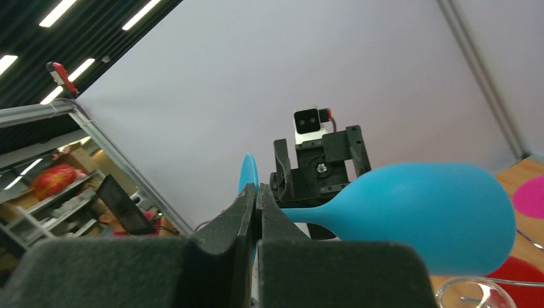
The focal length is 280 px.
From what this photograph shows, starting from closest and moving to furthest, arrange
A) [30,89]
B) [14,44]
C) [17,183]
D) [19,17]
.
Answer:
[19,17]
[14,44]
[30,89]
[17,183]

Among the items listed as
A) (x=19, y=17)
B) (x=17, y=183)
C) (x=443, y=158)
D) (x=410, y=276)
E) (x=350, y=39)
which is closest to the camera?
(x=410, y=276)

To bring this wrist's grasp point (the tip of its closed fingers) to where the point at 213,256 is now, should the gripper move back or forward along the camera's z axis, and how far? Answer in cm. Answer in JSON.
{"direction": "back", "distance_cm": 10.7}

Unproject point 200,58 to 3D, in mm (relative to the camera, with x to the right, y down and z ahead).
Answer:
(-197, -270, 786)

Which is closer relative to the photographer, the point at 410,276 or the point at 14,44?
the point at 410,276

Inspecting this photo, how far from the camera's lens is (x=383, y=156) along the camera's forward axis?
2.828 ft

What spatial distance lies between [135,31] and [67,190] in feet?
8.160

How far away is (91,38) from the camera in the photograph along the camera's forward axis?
2.899m

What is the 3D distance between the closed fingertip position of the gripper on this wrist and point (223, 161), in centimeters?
74.5

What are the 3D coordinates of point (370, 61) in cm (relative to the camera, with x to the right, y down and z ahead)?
(28.5, -25.6, 77.6)

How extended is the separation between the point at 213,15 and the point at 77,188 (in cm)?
450.3

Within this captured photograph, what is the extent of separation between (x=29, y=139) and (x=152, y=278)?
17.377 ft

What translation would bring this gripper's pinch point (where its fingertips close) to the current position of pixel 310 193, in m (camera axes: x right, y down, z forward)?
(0.067, 0.042, 0.263)

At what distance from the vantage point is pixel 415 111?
0.816m

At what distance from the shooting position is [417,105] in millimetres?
810

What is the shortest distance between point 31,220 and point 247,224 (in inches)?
182.39

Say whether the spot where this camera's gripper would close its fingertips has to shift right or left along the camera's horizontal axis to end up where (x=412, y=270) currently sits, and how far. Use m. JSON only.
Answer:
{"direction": "right", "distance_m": 0.022}

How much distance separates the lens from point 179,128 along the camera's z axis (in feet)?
2.794

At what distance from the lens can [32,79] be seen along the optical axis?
9.216 ft

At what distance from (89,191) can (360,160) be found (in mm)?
4817

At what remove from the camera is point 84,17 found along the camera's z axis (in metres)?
2.579

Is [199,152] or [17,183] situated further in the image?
[17,183]

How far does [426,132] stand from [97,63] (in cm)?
375.1

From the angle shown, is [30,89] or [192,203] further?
[30,89]

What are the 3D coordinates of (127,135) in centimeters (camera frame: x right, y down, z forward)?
(-44.5, -5.3, 86.3)

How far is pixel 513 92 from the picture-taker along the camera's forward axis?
0.723 m

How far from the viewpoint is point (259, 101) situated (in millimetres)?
820
